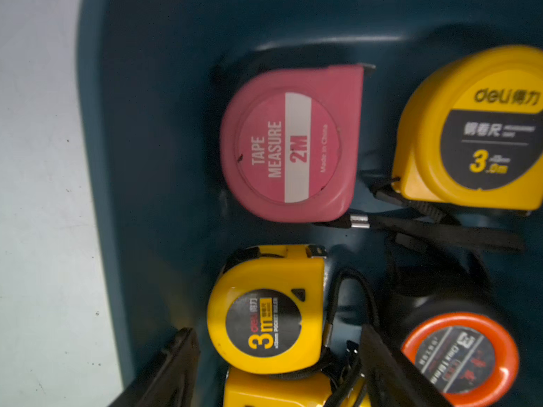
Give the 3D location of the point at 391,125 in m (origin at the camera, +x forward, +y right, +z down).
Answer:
(0.108, 0.055, -0.033)

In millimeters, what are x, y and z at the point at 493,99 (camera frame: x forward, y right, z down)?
(78, 73, -32)

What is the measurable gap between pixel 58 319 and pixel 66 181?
0.08 metres

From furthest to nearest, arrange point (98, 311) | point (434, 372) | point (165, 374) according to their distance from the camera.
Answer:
point (98, 311) > point (434, 372) > point (165, 374)

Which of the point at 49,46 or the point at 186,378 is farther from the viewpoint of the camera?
the point at 49,46

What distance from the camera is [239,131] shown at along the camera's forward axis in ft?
0.29

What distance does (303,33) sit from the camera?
10.0 centimetres

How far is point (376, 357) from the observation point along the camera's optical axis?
0.244 ft

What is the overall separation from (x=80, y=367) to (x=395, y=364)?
0.19 meters

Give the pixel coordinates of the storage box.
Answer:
(127,144)

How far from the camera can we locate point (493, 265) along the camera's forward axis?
0.11 m

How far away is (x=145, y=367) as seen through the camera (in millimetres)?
72

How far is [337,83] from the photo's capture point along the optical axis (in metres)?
0.08

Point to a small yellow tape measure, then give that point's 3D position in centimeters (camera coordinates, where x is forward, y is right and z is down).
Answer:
[269,319], at (10.1, -0.1, 4.6)

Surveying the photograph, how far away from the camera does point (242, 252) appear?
0.368 ft

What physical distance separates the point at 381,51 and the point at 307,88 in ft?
0.15

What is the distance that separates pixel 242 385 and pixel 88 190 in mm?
121

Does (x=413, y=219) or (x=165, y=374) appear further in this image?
(x=413, y=219)

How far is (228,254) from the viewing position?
0.12m
